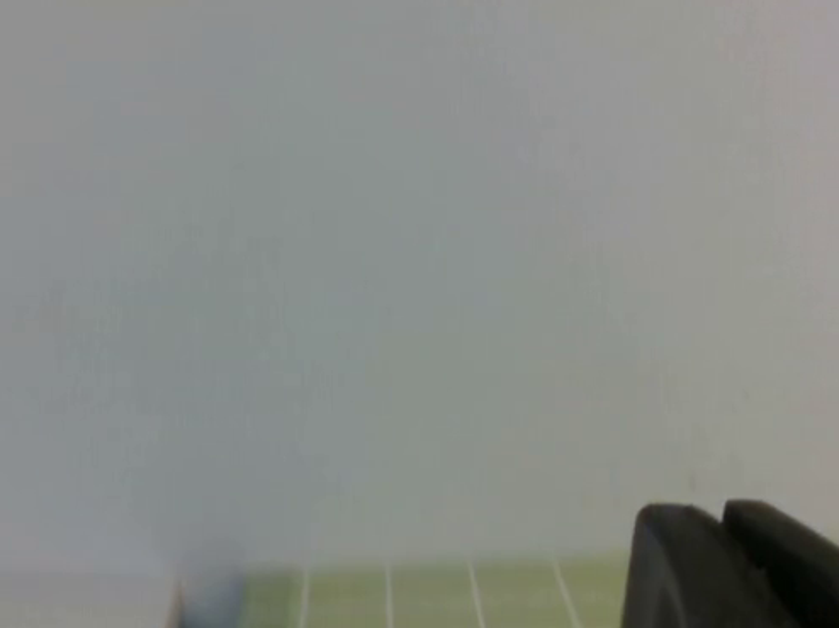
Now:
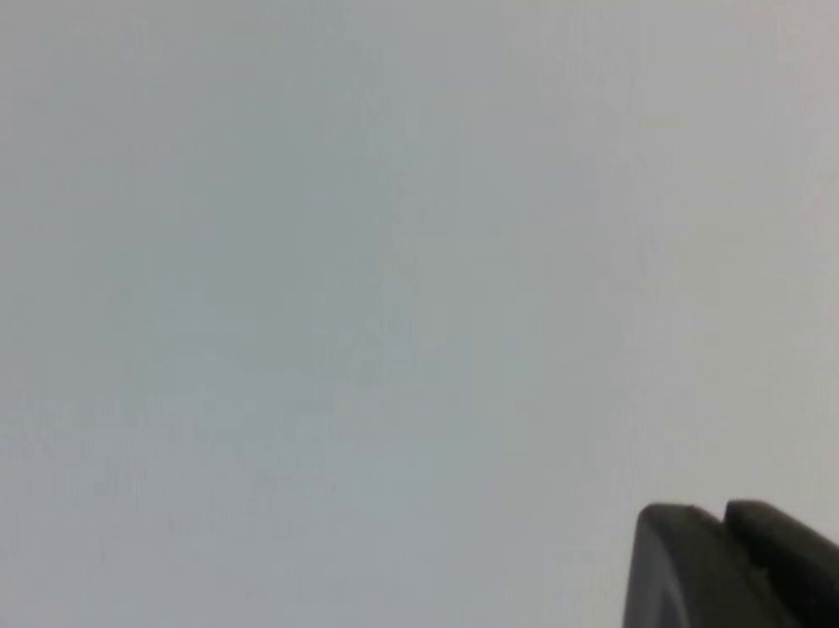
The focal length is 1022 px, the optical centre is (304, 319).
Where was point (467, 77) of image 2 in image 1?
out of view
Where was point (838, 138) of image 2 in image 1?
out of view
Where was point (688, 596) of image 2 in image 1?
on the gripper
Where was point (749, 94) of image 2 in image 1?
out of view
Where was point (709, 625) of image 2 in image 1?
on the gripper
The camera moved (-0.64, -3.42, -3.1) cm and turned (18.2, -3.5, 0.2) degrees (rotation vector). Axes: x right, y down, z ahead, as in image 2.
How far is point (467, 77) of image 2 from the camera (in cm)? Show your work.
Same point in image 1: out of view, so can't triangulate
Estimated depth ≈ 56.1 cm
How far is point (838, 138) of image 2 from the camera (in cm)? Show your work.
Same point in image 1: out of view, so can't triangulate
Estimated depth ≈ 55.9 cm
